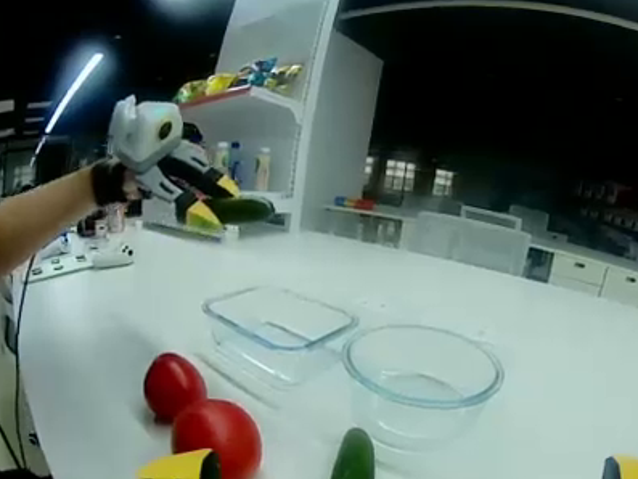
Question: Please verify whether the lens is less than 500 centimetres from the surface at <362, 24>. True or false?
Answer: True.

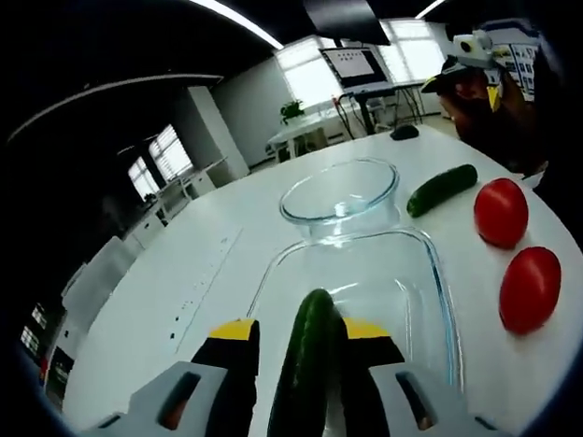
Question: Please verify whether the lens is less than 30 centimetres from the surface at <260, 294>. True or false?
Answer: True.

